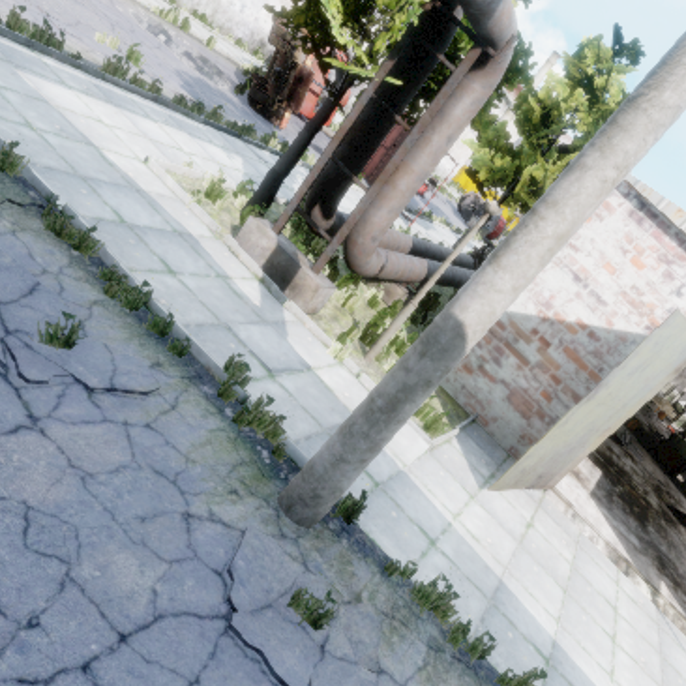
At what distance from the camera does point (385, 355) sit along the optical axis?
11.1 metres

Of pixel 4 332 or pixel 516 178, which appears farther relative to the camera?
pixel 516 178

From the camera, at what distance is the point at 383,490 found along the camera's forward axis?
743cm

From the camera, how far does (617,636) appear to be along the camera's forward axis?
820 centimetres

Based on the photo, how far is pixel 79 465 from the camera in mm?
4887

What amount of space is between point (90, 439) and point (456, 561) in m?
4.43

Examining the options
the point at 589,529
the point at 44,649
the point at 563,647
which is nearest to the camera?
the point at 44,649

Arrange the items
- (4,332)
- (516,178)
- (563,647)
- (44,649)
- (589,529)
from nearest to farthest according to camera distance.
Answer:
(44,649) → (4,332) → (563,647) → (589,529) → (516,178)

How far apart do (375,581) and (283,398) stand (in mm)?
2771

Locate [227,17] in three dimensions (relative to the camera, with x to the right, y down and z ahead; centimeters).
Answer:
(-519, -1513, 3221)

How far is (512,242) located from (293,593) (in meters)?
3.48

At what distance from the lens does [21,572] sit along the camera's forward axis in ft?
12.7

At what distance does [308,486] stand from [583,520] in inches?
300

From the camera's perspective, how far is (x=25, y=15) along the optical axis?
536 inches

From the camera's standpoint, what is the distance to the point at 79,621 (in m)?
3.81

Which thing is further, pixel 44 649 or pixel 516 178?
pixel 516 178

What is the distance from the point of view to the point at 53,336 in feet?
19.1

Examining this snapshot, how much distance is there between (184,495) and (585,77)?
22224 mm

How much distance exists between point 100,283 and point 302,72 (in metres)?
17.1

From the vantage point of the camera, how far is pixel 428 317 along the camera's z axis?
16.0 meters

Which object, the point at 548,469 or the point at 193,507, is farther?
the point at 548,469

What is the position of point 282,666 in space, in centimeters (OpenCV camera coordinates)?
(-46, 244, 429)

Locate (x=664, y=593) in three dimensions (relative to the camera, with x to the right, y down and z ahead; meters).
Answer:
(6.41, 4.96, 10.71)
